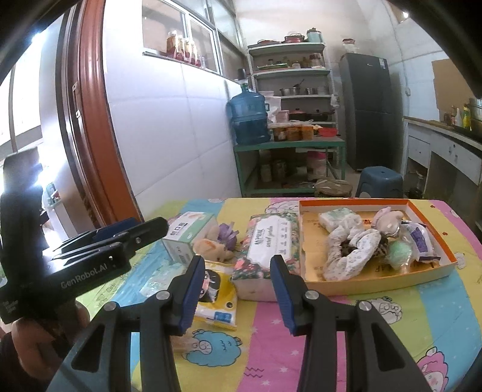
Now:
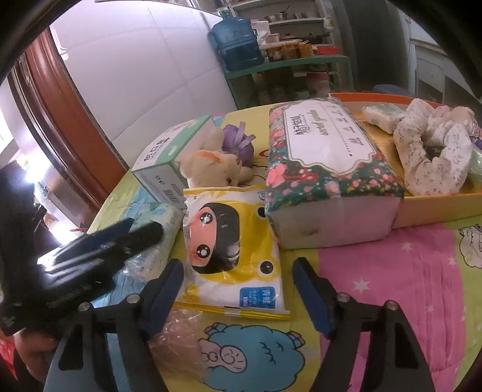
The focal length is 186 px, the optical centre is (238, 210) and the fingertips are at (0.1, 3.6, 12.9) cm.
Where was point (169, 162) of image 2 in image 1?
[187, 242]
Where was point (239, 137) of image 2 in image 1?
[229, 232]
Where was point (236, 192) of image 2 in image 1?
[221, 266]
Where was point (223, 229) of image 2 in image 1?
[212, 283]
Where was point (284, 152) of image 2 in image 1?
[246, 253]
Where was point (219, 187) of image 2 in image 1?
[212, 261]
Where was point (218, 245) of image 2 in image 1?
[208, 289]
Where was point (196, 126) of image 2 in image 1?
[204, 220]
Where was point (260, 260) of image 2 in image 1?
[227, 301]
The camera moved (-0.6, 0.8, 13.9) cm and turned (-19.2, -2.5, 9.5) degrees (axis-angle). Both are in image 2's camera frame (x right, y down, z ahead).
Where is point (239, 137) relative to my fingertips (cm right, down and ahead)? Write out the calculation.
In image 1: (229, 232)
Lens distortion: too large to triangulate
Estimated depth ≈ 18.3 cm
Right of the camera ≈ 0.1 cm
Down from the camera ≈ -7.6 cm
Offset = (right, down, depth) - fingertips = (0.1, -7.6, 18.3) - (0.1, 3.6, 12.9) = (0.0, -11.2, 5.4) cm
Between the fingers? no
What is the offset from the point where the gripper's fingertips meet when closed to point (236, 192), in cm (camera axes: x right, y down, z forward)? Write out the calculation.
In image 1: (221, 266)
Lens distortion: too large to triangulate
Estimated depth ≈ 14.8 cm
Right of the camera = (x - centre x) × depth / focal length = (236 - 238) × 14.8 / 186 = -0.2 cm
Down from the camera = (y - centre y) × depth / focal length = (192 - 210) × 14.8 / 186 = -1.4 cm
Offset = (right, down, depth) - fingertips = (-0.2, -1.4, 14.8) - (0.1, 3.6, 12.9) = (-0.3, -5.0, 1.9) cm
Between the fingers? no
